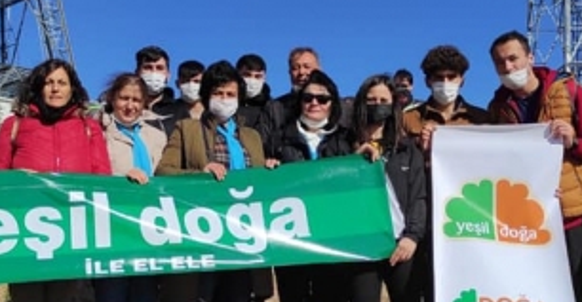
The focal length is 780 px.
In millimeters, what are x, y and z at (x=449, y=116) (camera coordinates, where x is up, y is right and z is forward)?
(222, 1034, 5171)

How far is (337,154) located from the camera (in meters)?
5.07

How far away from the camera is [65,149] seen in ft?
15.3

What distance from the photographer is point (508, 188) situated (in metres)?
4.91

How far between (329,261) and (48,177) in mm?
1768

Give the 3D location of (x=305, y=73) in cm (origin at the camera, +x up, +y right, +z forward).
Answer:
(62, 11, 627)

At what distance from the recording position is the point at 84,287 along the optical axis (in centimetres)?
708

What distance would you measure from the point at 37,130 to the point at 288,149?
1617 mm

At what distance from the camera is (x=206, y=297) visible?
16.2 feet

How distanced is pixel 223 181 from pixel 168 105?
1.34 metres

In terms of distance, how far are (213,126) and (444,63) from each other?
5.04 feet

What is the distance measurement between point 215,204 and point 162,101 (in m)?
1.57

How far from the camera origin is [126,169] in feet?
16.3

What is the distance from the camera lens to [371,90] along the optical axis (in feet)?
16.2

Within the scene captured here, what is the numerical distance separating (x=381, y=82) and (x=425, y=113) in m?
0.45

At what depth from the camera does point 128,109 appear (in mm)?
5002

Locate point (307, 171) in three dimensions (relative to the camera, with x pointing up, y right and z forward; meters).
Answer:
(-0.13, 0.10, 4.95)

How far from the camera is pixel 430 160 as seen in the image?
498 centimetres
